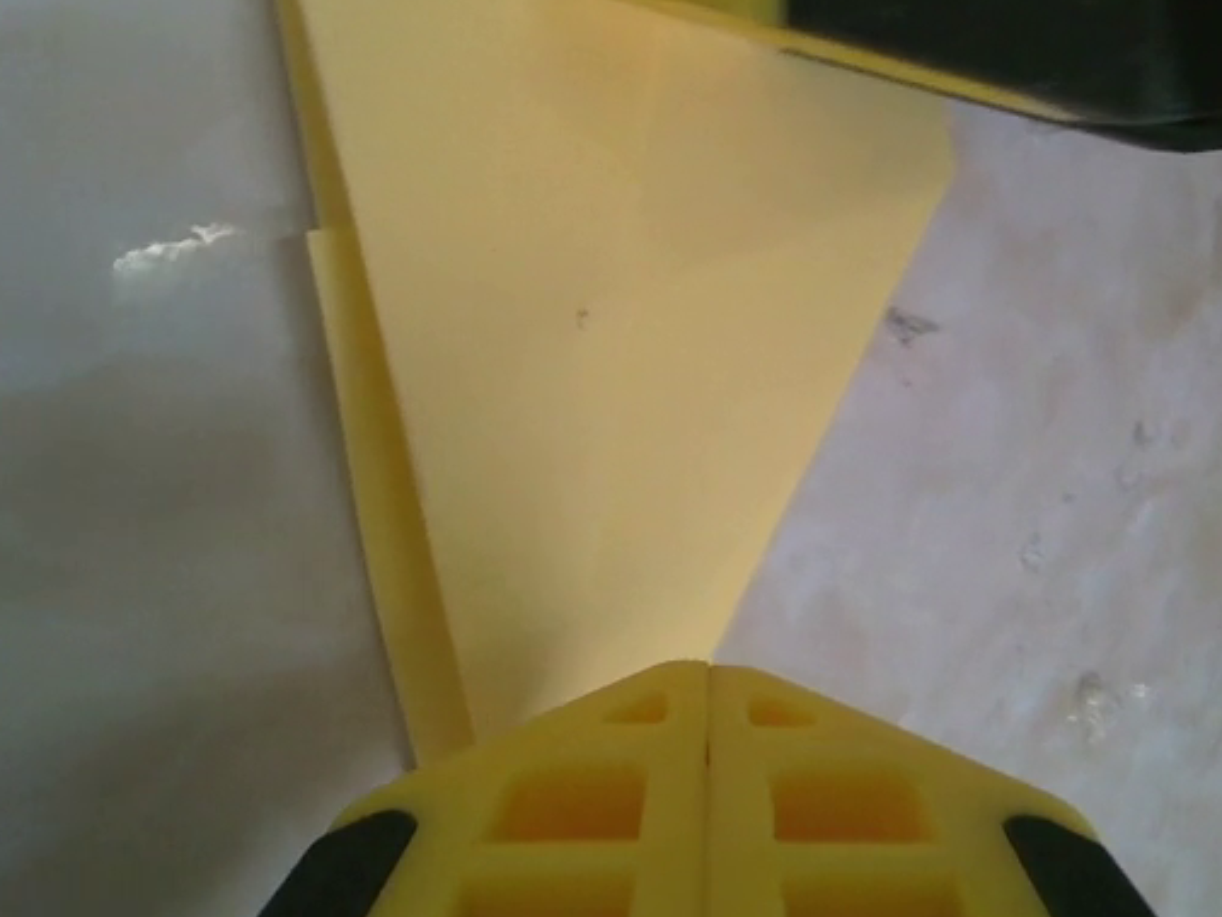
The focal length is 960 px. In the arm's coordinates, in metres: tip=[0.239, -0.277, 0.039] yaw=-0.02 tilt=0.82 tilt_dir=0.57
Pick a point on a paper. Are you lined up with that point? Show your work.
Paper: pixel (640, 223)
Where the gripper would land, going straight down: (563, 645)
Offset right in the image: about 0.011 m
Offset up in the image: about 0.051 m
Image right, in the arm's axes = (cos(yaw), sin(yaw)) = (cos(-0.02), sin(-0.02)) = (1.000, -0.020)
Image up, in the arm's axes = (-sin(yaw), cos(yaw)) = (0.020, 1.000)
Move = offset right * image right + offset up * image up = 0.011 * (1.000, -0.020) + 0.051 * (0.020, 1.000) = (0.012, 0.051) m
Target = tip + move = (0.239, -0.277) + (0.012, 0.051) = (0.251, -0.226) m
Length of the move = sqrt(0.012^2 + 0.051^2) = 0.052 m
Lined up (within 0.02 m)? 0.052 >= 0.02, so no
